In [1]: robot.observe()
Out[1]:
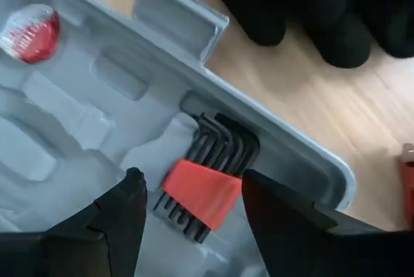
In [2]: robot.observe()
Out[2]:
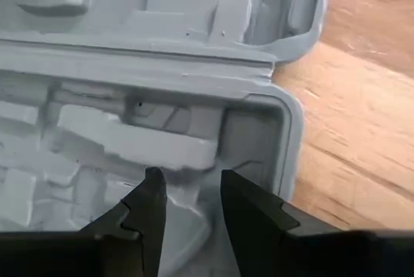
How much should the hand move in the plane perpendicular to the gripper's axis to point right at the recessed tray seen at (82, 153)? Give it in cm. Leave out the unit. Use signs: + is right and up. (-6.1, 0.0)
